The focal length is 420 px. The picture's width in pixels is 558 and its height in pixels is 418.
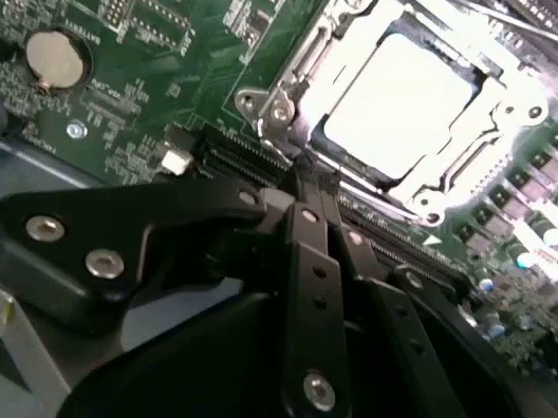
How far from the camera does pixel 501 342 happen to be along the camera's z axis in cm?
22.1

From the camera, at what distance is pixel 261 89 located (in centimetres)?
15.7

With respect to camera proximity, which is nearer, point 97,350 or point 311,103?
point 97,350

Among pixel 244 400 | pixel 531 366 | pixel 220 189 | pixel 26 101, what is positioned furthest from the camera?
pixel 531 366

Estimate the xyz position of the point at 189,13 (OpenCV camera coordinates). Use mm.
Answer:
(-31, -68, 145)

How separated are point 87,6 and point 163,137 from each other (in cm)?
5.2

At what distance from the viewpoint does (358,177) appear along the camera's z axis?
17.1 centimetres

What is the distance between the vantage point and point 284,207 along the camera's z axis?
0.126 meters

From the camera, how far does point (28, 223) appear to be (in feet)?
0.238

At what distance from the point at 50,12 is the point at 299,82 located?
0.298 feet

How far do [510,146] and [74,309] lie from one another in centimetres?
16.5

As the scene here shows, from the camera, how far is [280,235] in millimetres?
110

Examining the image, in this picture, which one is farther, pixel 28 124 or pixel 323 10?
pixel 28 124

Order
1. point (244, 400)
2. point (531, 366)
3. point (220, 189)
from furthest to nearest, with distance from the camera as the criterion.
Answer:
point (531, 366) > point (220, 189) > point (244, 400)

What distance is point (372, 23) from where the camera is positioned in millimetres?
139

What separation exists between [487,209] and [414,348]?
4.67 inches

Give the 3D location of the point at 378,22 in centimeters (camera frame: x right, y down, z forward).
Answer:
(3.3, -6.2, 13.9)

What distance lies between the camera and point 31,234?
70mm

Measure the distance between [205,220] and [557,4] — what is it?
137mm

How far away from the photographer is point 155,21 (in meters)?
0.146

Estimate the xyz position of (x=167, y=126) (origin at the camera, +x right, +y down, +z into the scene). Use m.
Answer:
(-0.044, -0.033, 0.165)

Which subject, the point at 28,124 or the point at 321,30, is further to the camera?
the point at 28,124

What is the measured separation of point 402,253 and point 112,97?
0.139 m
